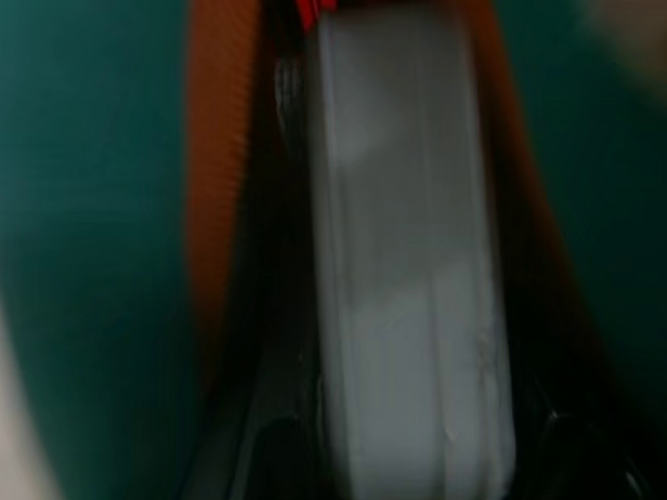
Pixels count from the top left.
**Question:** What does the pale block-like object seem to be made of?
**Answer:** Probably plastic

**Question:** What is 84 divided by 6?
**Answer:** 84 divided by 6 is 14.

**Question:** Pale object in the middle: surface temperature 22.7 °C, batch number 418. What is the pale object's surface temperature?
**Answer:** Its surface temperature is 22.7 °C.

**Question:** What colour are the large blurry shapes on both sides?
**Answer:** Dark green or teal

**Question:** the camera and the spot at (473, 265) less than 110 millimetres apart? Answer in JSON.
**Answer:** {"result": true}

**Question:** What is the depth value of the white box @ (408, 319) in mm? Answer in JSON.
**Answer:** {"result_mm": 57}

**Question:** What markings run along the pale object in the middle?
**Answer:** It has thin lines running along its length.

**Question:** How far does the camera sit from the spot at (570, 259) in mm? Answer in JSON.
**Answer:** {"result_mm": 63}

